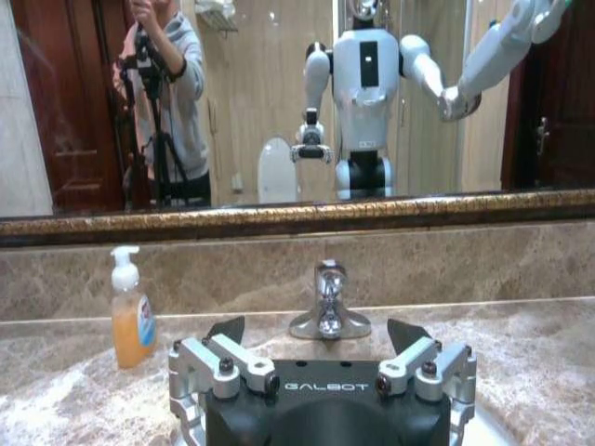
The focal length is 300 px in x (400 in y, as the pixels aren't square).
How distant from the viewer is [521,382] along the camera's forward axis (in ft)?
1.444

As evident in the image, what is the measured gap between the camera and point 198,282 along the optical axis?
616 millimetres

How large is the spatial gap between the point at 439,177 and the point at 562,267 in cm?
181.5

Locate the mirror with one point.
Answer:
[260, 101]

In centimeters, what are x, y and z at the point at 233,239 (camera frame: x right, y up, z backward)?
(-13.3, -2.0, -59.7)

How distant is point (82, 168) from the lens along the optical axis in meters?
1.871

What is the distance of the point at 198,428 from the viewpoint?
5.51 inches

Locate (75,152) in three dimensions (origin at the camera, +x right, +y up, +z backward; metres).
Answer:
(-1.388, 0.335, -1.852)

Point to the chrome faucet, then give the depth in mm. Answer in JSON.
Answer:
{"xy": [327, 306], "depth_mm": 517}

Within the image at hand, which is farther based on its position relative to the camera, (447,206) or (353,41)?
(353,41)

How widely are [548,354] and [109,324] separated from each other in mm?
802

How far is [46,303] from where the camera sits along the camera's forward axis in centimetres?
63.0

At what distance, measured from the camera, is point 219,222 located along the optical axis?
579mm

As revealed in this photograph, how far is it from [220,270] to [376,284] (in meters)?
0.316

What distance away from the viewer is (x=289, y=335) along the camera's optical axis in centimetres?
56.4

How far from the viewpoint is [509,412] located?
0.399 m

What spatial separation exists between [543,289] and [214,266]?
2.185 ft

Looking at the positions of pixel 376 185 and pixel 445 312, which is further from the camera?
pixel 376 185

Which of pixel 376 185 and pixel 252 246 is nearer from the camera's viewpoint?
pixel 252 246
